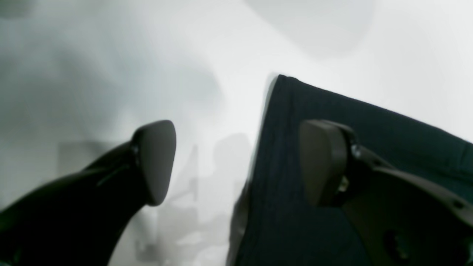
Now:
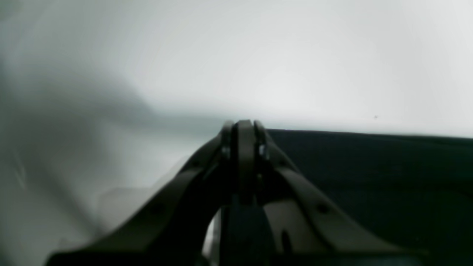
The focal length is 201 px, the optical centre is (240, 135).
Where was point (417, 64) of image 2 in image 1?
out of view
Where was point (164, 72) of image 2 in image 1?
[198, 141]
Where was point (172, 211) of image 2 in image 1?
on the gripper
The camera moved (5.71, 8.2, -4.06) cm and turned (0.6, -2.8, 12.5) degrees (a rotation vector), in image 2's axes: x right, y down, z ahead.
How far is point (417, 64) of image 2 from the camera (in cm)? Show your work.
Match in image 1: out of view, so can't triangulate
Estimated depth ≈ 23.7 cm
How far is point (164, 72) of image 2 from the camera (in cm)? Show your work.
Match in image 1: (198, 141)
Lens distortion: small
With the camera's turn undone = (198, 141) rotated by (-0.6, 2.8, -12.5) degrees = (211, 151)
Disparity in y = 151 - 72 = 79 px
Pixels from centre = 151 - 135 = 16 px
Depth = (focal length * move down - pixels from centre * move ahead) / disparity = (201 * 8.2 - 16 * (-4.06)) / 79 = (1648.2 - (-64.96)) / 79 = 1713.16 / 79 = 21.7 cm
